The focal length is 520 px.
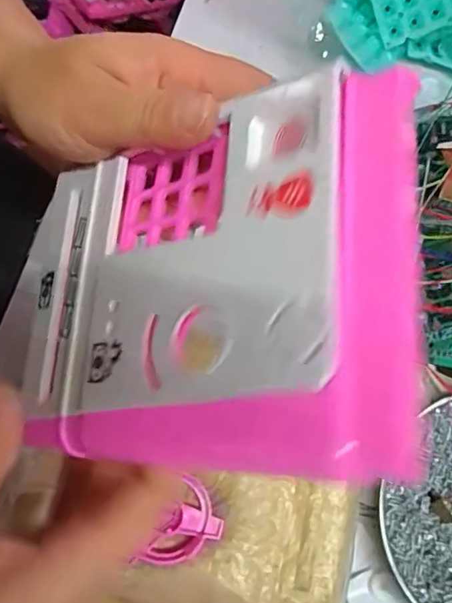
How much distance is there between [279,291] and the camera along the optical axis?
0.500 ft

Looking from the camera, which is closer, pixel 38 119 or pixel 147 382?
pixel 147 382

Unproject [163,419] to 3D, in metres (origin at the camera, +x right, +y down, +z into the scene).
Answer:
(-0.021, 0.039, 0.171)

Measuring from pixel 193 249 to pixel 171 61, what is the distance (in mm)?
82

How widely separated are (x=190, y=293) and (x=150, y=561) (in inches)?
7.06

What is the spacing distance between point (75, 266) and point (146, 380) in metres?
0.070

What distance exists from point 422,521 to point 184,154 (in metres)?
0.247

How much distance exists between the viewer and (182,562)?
0.912ft

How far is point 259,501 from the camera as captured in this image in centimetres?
28.5

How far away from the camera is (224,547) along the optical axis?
282 millimetres

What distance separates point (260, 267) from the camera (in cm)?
15.9

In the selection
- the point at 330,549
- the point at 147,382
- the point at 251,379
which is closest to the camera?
the point at 251,379

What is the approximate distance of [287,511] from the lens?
0.288m

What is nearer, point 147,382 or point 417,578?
point 147,382

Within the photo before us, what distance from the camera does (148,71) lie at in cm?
20.0

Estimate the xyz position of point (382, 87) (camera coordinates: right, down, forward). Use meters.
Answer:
(0.051, -0.070, 0.165)

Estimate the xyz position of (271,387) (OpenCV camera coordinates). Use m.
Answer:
(0.013, 0.024, 0.147)

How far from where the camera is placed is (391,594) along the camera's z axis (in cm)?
30.0

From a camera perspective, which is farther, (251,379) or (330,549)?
(330,549)

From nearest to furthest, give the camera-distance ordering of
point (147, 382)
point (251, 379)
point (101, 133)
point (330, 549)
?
1. point (251, 379)
2. point (147, 382)
3. point (101, 133)
4. point (330, 549)

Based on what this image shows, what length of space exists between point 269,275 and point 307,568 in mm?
196

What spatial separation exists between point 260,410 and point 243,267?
44mm

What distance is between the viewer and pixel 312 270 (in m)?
0.149
